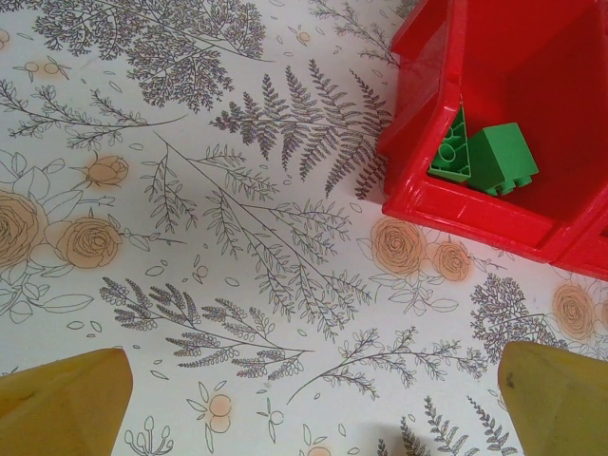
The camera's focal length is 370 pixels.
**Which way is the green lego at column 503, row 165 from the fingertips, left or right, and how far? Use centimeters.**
12.6 centimeters right

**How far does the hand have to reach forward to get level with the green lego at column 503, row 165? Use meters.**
0.164 meters

